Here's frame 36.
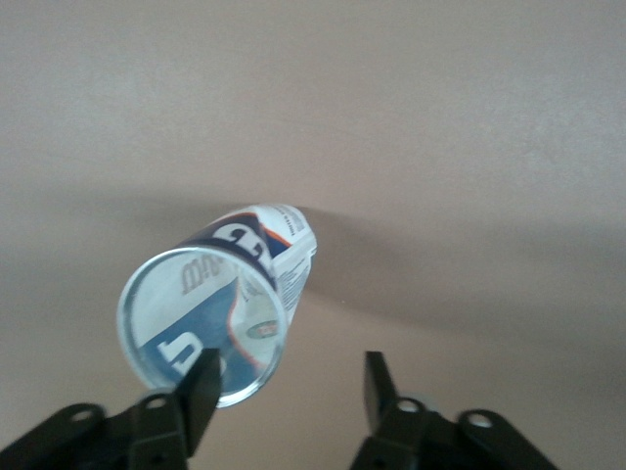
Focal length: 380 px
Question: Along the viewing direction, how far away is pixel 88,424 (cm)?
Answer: 10.2

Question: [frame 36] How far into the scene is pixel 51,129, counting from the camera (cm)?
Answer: 36.5

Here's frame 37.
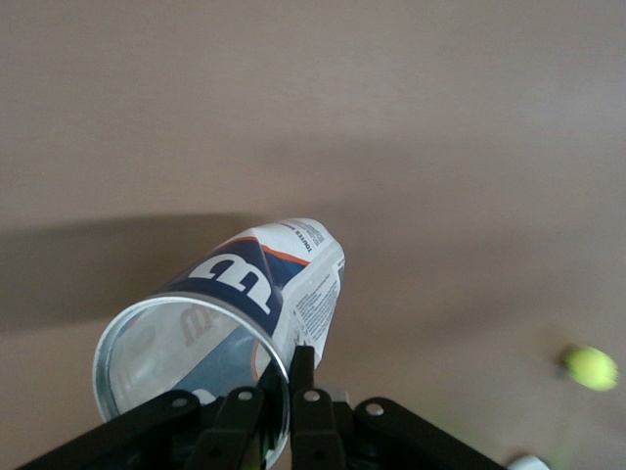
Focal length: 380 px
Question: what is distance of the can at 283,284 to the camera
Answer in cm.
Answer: 17.2

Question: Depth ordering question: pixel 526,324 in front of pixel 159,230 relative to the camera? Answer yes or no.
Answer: no

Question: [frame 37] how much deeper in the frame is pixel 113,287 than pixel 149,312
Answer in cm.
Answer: 16.1

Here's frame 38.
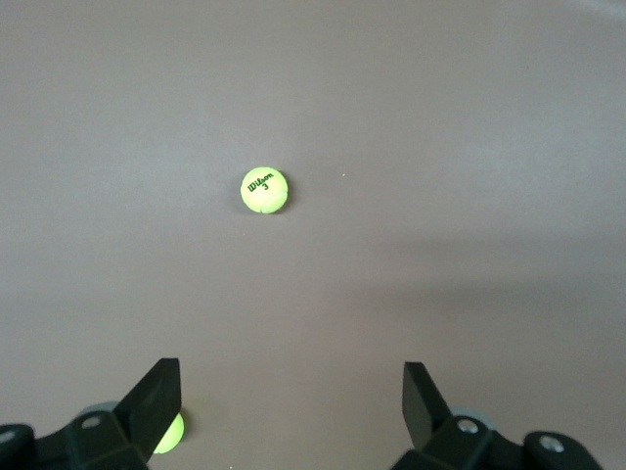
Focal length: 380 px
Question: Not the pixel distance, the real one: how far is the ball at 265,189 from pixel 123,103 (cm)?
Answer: 27.3

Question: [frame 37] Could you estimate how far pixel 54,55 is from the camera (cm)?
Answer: 27.2

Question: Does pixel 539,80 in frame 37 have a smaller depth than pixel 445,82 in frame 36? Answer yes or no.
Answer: no

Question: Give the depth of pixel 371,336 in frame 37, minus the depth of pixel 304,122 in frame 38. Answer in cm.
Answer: -11.5

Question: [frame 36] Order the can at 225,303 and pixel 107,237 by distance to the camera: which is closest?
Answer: can at 225,303

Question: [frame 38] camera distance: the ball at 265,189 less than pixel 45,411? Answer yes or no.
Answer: yes

